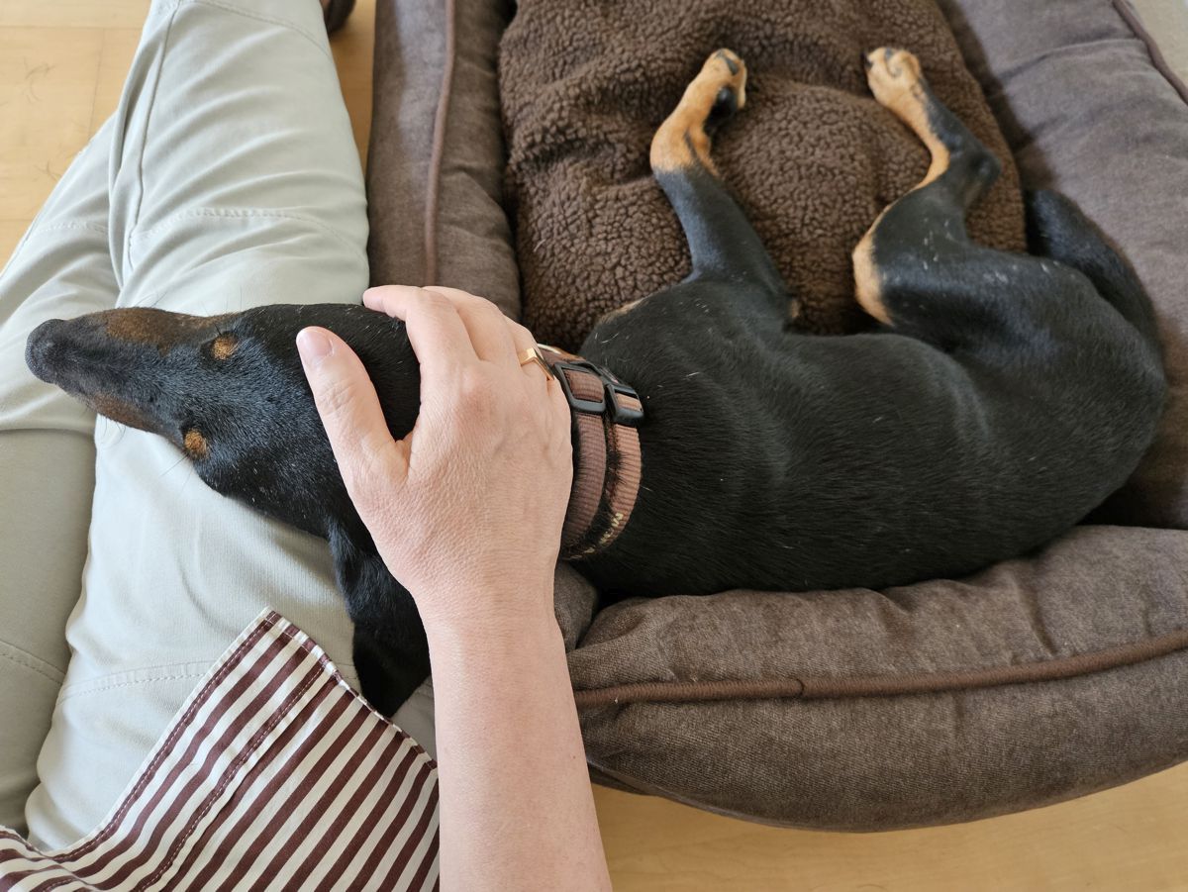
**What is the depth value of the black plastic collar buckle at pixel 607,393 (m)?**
0.448 metres.

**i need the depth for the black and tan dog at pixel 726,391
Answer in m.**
0.501 metres.

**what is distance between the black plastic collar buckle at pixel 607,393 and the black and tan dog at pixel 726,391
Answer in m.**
0.081 metres.

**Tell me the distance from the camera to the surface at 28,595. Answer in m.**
0.470 metres.

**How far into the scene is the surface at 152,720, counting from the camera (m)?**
0.409 metres.

